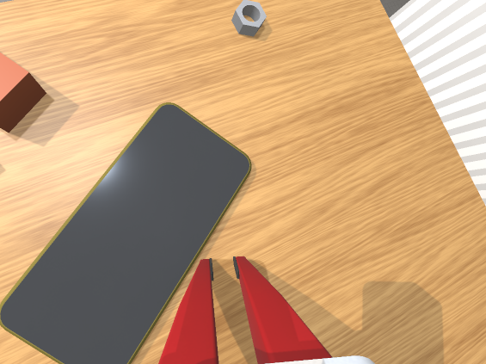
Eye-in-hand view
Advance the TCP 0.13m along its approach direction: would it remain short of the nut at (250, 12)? no
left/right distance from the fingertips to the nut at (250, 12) 0.024m to the right
